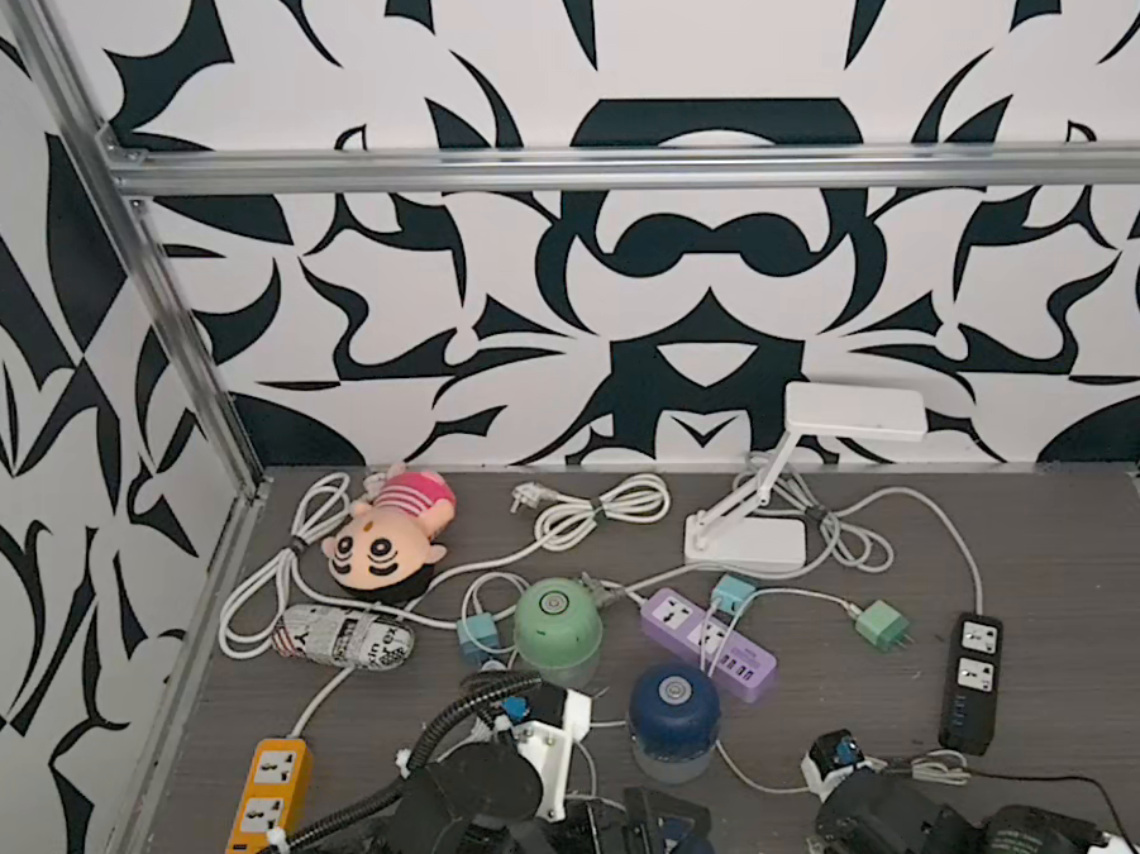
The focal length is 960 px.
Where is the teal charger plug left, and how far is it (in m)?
(477, 631), 1.025 m
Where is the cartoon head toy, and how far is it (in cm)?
(396, 529), 105.0 cm
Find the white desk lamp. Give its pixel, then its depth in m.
(726, 533), 1.109 m
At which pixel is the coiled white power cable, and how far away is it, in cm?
(639, 499), 115.6 cm
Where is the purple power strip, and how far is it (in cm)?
(726, 654), 101.3 cm
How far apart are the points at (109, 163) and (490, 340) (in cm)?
40.3
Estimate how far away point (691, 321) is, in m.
1.10
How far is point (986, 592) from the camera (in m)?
1.09
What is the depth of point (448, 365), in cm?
113.7
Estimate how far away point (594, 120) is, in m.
0.91
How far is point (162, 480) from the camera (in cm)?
107.4
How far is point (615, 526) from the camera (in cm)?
116.0
